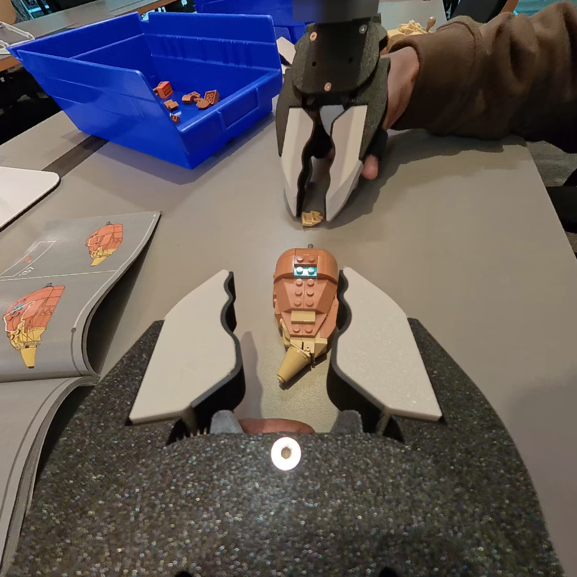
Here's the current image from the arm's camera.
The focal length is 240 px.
the spot at pixel (123, 111) or the spot at pixel (146, 292) nearer camera: the spot at pixel (146, 292)
farther from camera (the spot at pixel (537, 140) vs the spot at pixel (572, 562)): the spot at pixel (537, 140)
shallower of the spot at pixel (570, 84) and the spot at pixel (506, 388): the spot at pixel (506, 388)
